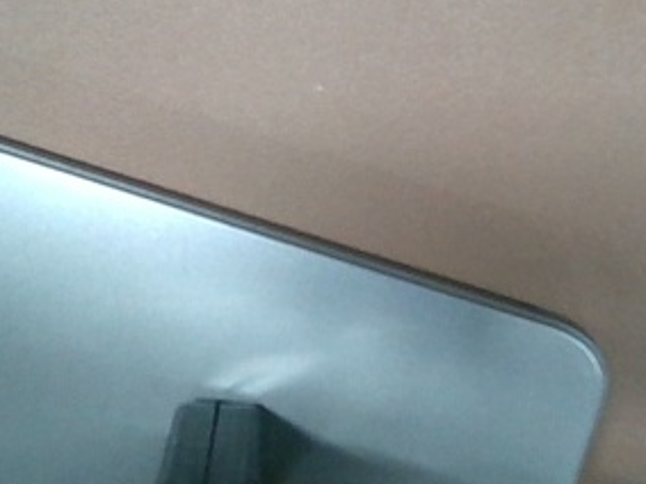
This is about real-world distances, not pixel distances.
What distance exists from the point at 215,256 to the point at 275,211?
0.014 metres

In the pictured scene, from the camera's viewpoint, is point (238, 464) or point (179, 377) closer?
point (238, 464)

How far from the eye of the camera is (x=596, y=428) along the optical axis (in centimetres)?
15.7

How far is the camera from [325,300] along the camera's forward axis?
15.8 cm

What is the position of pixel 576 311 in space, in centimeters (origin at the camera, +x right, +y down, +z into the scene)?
(4.4, 1.2, 16.0)

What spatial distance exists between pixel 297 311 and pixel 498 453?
42 mm

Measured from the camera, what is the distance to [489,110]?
6.08 inches

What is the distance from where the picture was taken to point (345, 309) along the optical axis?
15.8 cm

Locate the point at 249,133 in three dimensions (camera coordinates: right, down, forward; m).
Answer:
(-0.014, -0.020, 0.162)

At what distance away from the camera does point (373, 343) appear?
159mm

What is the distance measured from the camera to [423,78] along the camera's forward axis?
155 millimetres

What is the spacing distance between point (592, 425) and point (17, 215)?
0.109 metres

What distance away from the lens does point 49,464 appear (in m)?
0.175

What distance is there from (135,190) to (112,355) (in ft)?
0.102

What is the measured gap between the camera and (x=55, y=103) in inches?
6.56

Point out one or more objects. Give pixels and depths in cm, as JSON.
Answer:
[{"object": "lid", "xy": [1, 318], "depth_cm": 17.0}]

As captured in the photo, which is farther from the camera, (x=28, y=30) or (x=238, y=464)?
(x=28, y=30)
